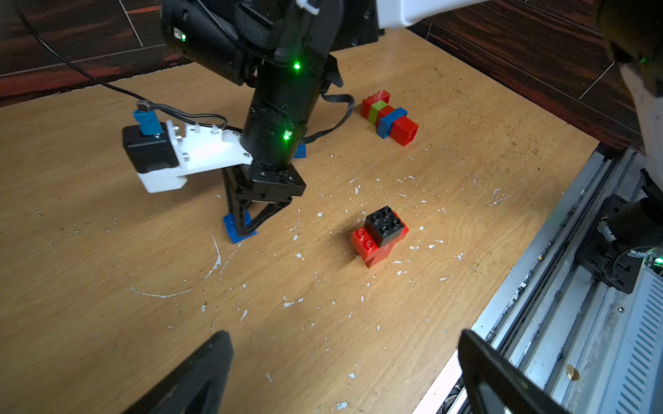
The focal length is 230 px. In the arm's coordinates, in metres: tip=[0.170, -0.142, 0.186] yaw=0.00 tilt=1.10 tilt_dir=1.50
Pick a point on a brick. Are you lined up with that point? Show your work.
Brick: pixel (233, 229)
Spot straight below the gripper: (317, 368)
Error right in the image: about -0.112 m
Error up in the image: about 0.136 m
Image right, in the arm's axes = (cos(yaw), sin(yaw)) = (cos(0.00), sin(0.00)) = (1.000, 0.000)
Image up, in the arm's axes = (-sin(yaw), cos(yaw)) = (0.000, 1.000)
Move = error right * image right + error up * image up = -0.112 * (1.000, 0.000) + 0.136 * (0.000, 1.000) = (-0.112, 0.136) m
Target = tip + move = (0.170, -0.142) + (-0.112, 0.136) = (0.058, -0.006) m
Length of the move = sqrt((-0.112)^2 + 0.136^2) = 0.176 m
Lined up (within 0.02 m)? 0.176 >= 0.02, so no
